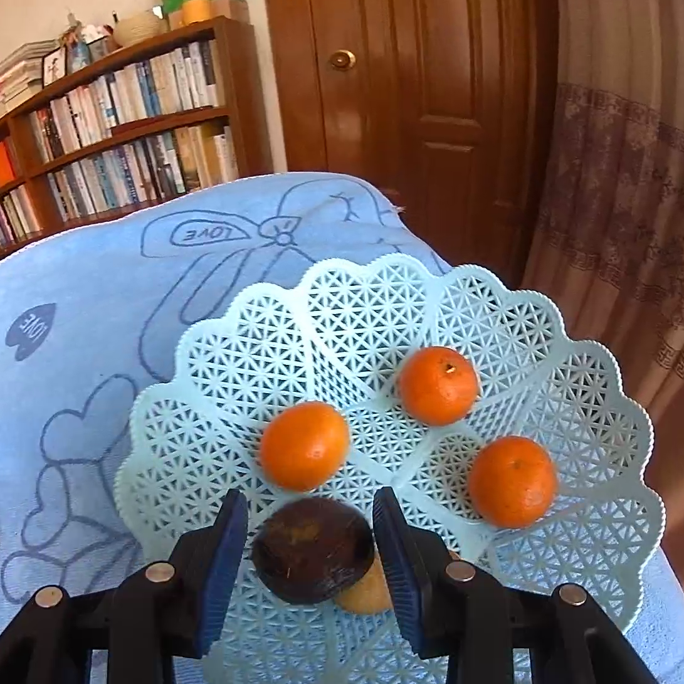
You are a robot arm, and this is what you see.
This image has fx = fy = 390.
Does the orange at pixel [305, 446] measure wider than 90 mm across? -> nope
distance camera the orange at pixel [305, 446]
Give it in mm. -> 156 mm, roughly.
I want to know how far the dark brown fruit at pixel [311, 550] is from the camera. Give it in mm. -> About 115 mm from the camera.
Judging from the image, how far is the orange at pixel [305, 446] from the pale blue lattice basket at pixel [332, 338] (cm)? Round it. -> It's about 7 cm.
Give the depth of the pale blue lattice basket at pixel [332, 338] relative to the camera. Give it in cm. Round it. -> I'd estimate 21 cm.
